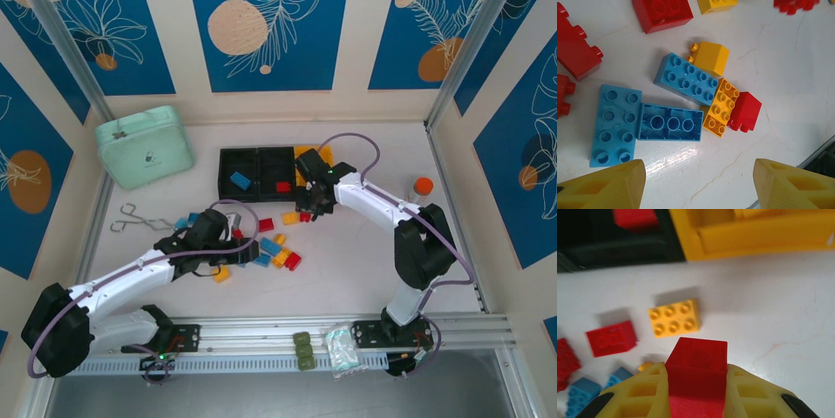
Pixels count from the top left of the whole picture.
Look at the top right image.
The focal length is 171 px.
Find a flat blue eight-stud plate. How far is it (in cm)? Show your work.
Location: (613, 126)
Opposite edges: (595, 125), (636, 131)
Span in the image = √((636 − 595)² + (131 − 125)²) = 41 px
Actual span ≈ 3.1 cm
Distance from the camera = focal length × actual span ÷ span in the image = 171 × 3.1 ÷ 41 = 12.9 cm
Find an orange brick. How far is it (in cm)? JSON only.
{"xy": [722, 106], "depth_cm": 19.8}
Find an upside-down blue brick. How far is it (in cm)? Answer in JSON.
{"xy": [670, 124], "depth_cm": 16.4}
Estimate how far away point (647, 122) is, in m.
0.150
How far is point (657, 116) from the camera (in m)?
0.154
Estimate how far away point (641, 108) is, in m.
0.143
